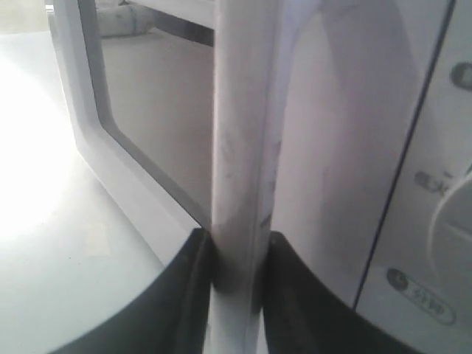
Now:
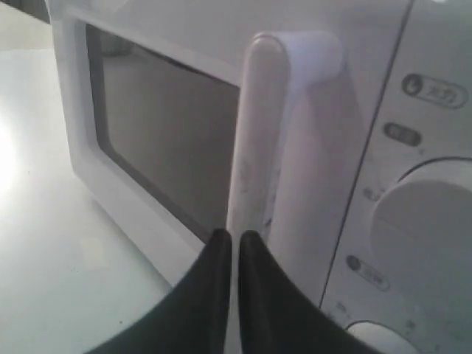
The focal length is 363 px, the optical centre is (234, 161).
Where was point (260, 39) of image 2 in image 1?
out of view
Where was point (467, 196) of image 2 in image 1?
out of view
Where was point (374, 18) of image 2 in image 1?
out of view
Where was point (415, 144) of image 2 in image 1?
out of view
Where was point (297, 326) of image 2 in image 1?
on the gripper
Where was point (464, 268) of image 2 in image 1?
out of view
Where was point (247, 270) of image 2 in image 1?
on the gripper
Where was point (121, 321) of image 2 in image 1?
hidden
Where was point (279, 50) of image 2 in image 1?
out of view
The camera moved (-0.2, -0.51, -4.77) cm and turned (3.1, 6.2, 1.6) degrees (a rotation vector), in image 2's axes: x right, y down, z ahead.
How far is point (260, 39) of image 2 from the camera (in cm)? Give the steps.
Same point in image 1: out of view, so can't triangulate
Depth by eye ≈ 11.5 cm
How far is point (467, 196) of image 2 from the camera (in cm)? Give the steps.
Same point in image 1: out of view, so can't triangulate
Depth by eye ≈ 9.9 cm
